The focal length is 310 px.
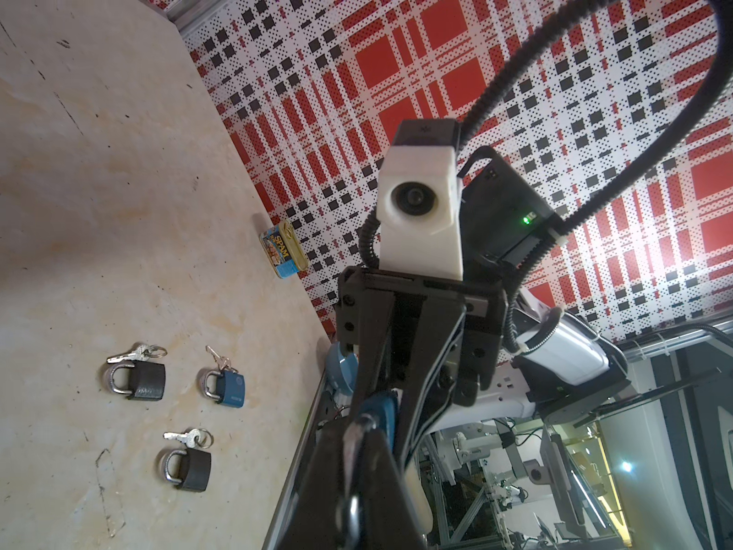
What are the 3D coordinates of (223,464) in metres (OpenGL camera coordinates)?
(-0.158, -0.195, -0.334)

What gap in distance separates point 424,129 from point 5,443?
0.307m

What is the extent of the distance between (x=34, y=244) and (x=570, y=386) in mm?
590

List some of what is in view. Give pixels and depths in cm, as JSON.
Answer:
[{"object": "black padlock", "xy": [145, 381], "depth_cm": 27.1}]

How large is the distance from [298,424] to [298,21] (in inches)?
28.19

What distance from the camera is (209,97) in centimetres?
59.4

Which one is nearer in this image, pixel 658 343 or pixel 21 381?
pixel 21 381

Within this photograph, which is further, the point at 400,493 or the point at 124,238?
the point at 124,238

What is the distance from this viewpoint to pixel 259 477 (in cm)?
37.7

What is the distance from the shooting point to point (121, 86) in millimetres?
383

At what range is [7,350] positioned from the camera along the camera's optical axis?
0.654ft

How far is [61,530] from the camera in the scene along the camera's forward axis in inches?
7.69

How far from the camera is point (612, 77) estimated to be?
2.009ft

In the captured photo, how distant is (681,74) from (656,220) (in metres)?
0.254

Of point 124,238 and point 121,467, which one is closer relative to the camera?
point 121,467

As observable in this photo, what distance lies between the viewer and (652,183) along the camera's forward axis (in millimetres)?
663

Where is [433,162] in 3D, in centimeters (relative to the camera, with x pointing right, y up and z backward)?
(2.8, 4.5, -13.3)

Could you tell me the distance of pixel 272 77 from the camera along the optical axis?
64.9 centimetres
